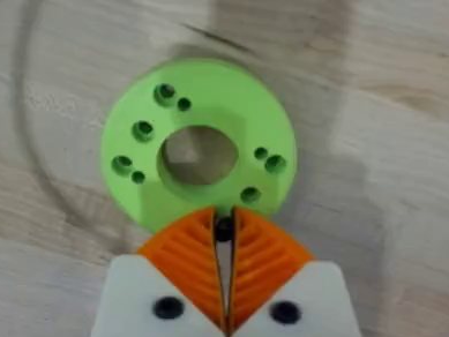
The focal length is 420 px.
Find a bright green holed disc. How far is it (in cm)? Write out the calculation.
Pixel: (196, 91)
Edge pixels: (100, 155), (291, 127)
Size in the image = sqrt((291 - 100)**2 + (155 - 127)**2) = 193 px
Real size ~ 9.3 cm
Distance from the camera = focal length * real size / size in the image = 420 * 9.3 / 193 = 20.2 cm
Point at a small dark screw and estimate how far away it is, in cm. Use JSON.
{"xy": [278, 313], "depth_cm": 12.8}
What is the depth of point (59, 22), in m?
0.182
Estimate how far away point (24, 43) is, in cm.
18.5
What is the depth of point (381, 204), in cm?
22.6
